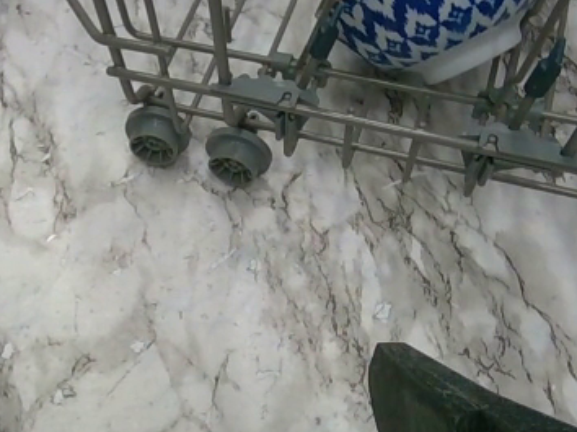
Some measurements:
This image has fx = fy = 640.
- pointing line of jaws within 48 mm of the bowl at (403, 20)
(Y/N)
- N
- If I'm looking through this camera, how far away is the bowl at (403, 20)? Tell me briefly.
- Somewhere near 281 mm.
